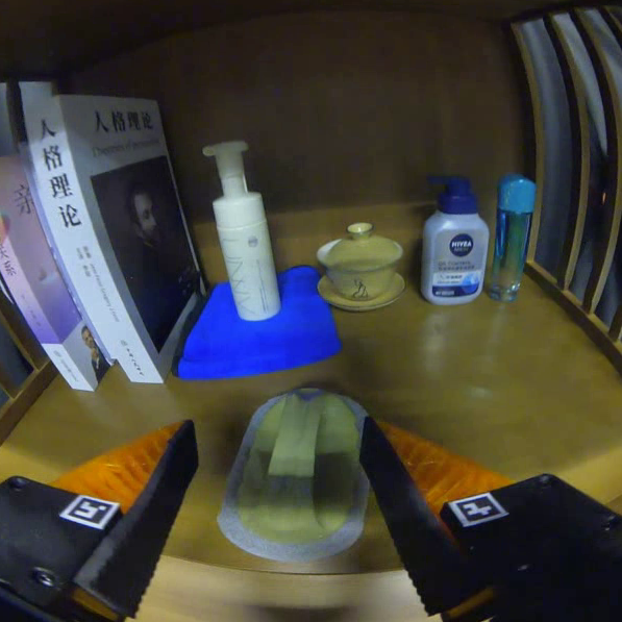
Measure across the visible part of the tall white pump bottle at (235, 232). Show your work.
Actual span ≈ 4.3 cm
Edges: (217, 236), (268, 226)
Span in pixels = sqrt((268 - 217)^2 + (236 - 226)^2) = 52 px
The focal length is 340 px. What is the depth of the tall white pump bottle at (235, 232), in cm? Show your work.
Depth = focal length * actual span / span in pixels = 340 * 4.3 / 52 = 28.1 cm
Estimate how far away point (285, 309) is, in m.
0.308
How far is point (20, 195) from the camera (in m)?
0.188
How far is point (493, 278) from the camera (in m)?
0.293
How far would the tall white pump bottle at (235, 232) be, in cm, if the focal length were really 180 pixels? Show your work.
Depth = focal length * actual span / span in pixels = 180 * 4.3 / 52 = 14.9 cm
